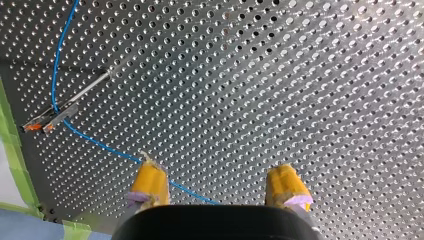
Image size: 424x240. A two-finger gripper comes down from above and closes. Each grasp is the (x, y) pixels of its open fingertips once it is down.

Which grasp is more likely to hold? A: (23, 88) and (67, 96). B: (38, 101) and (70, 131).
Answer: B

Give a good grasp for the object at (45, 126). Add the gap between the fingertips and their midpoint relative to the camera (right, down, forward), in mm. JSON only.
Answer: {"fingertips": [[24, 101], [75, 133]], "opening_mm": 67, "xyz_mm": [-192, -12, 356]}

